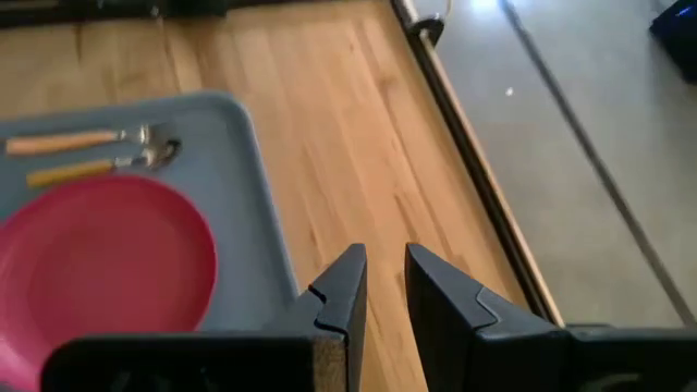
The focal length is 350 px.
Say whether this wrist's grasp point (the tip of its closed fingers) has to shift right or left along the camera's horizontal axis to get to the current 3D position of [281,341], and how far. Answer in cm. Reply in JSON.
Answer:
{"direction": "left", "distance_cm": 1.8}

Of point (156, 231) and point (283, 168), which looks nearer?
point (156, 231)

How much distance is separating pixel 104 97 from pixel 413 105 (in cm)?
48.0

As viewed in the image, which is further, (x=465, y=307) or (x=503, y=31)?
(x=503, y=31)

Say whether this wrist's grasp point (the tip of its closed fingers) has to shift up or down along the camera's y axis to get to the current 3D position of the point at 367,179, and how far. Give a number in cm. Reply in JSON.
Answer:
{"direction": "up", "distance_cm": 4.6}

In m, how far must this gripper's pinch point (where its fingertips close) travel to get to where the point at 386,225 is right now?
0.422

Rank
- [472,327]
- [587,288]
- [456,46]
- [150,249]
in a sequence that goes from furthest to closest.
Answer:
[456,46] > [587,288] > [150,249] > [472,327]

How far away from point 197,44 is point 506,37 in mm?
1939

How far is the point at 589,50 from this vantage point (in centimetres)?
210.8

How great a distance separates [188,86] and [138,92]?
7.1 cm

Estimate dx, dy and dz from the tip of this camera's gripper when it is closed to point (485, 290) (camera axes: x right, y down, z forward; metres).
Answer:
(0.017, 0.001, -0.035)

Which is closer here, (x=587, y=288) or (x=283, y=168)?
(x=283, y=168)

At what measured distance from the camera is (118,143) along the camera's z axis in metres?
0.490

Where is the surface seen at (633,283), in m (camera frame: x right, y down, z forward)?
(1.255, 0.393, 1.576)

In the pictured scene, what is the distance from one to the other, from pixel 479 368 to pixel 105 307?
1.620 ft

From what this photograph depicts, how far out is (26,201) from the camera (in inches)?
17.38

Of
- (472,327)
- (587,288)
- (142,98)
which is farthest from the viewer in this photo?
(587,288)

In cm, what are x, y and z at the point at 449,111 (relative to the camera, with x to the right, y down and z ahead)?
(16.4, -14.8, 61.5)

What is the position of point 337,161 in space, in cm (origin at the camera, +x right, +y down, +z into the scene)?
(-2.8, -5.4, 55.0)

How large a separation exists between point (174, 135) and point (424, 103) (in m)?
0.406

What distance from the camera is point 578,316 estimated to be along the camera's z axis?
1.471 metres

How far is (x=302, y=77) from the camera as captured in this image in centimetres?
59.1

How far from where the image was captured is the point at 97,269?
0.430m

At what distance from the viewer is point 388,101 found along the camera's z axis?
23.96 inches

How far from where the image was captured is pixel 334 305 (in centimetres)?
6.6

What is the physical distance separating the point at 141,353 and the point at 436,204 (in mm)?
544

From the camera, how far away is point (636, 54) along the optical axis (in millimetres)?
2176
